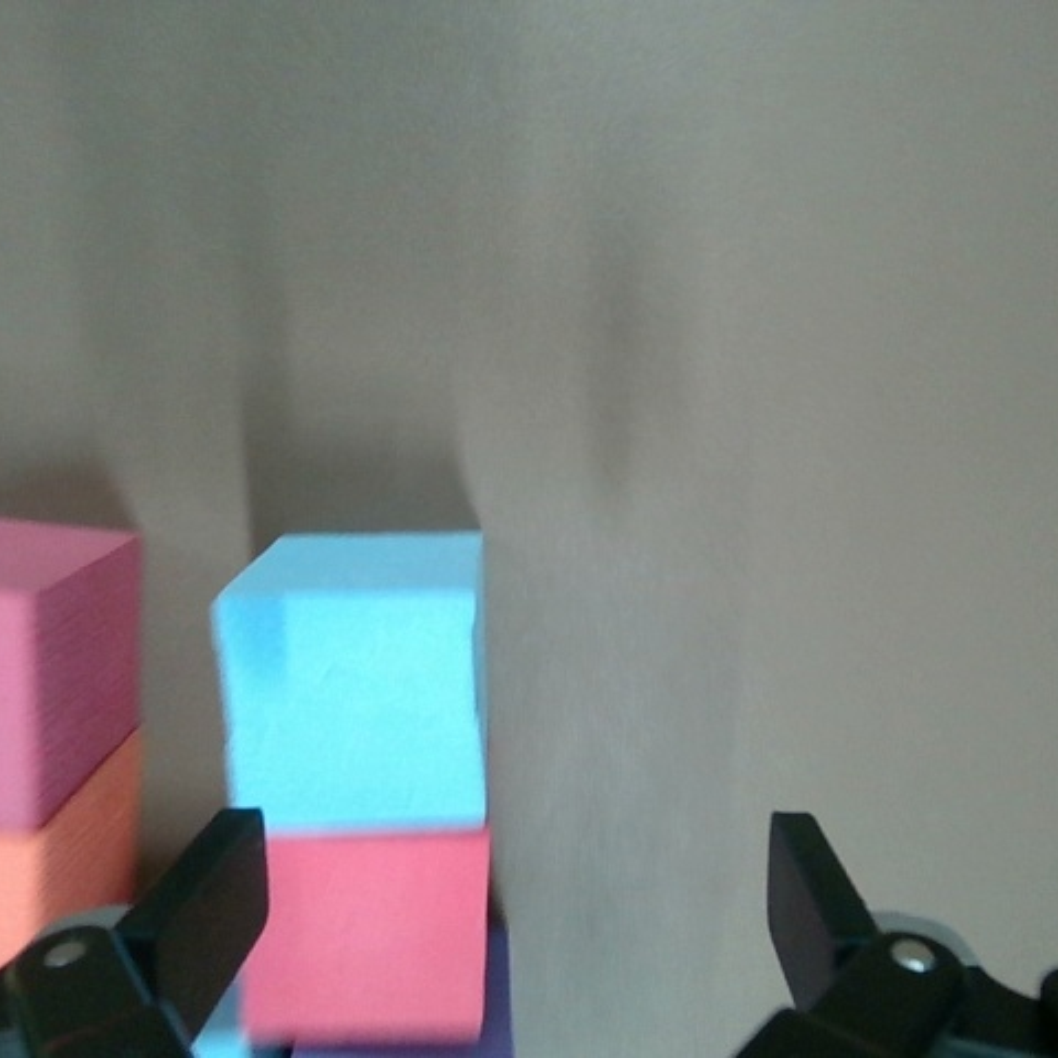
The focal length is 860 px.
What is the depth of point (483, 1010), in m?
0.231
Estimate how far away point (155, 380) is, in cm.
23.3
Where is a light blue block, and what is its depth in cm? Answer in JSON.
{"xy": [355, 673], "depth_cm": 18.9}
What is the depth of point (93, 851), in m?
0.230
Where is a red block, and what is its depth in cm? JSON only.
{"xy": [373, 926], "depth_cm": 20.4}
